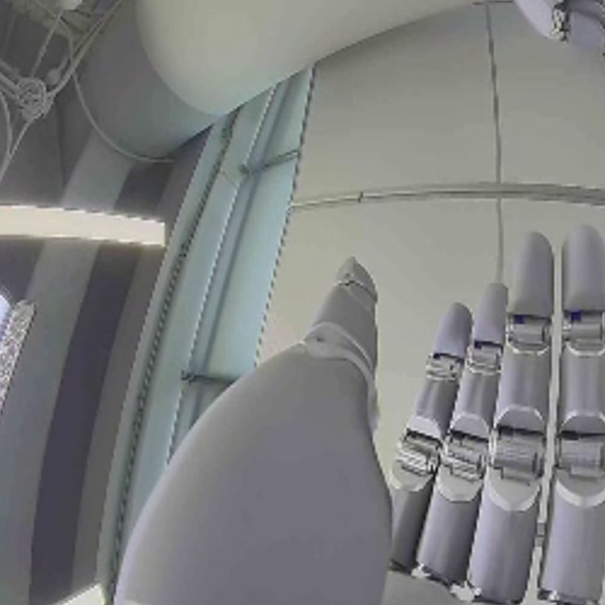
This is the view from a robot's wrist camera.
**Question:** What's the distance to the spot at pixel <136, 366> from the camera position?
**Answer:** Approximately 1.445 m.

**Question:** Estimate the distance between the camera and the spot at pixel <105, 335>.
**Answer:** Approximately 1.584 m.

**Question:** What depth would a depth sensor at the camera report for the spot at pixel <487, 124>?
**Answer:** Approximately 0.887 m.

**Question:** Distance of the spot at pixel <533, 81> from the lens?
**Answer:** Approximately 0.848 m.

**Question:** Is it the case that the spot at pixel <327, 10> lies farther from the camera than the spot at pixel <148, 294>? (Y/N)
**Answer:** N.

